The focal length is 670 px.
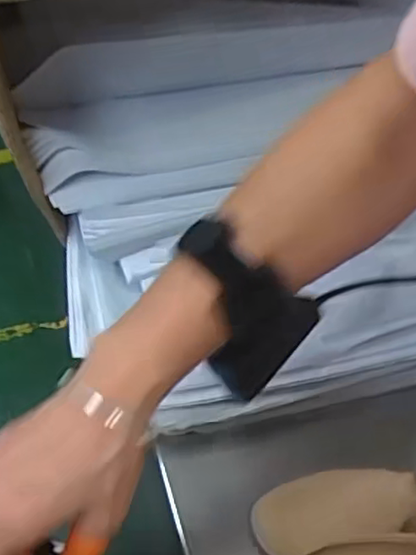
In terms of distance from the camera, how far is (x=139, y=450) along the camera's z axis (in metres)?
0.32

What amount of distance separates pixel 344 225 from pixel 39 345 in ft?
1.12

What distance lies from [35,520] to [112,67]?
313 mm

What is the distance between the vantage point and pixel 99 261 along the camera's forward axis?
495 mm

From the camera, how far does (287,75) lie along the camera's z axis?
515mm

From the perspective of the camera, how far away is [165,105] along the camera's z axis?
1.678 ft

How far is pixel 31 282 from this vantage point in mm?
635

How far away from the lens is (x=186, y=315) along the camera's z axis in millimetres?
319

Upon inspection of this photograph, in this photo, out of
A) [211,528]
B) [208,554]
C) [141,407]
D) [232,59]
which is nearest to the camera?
[141,407]

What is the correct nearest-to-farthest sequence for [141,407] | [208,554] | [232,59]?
[141,407]
[208,554]
[232,59]

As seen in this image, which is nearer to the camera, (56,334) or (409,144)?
(409,144)

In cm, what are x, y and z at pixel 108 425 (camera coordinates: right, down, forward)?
(-4.8, 7.0, 31.0)

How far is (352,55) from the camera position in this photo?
0.50 metres

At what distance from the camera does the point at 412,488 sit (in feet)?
1.41

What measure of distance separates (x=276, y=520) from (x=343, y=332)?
0.478ft

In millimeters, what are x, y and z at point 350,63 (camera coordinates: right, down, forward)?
(100, -148, 509)

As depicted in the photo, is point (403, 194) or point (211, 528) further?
point (211, 528)

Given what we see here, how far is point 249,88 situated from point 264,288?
0.24 metres

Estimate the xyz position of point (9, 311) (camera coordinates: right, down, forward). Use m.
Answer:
(-0.188, 0.033, 0.626)

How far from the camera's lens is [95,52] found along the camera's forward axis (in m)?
0.46

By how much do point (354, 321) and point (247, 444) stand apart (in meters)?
0.13

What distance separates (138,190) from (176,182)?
2.8 cm
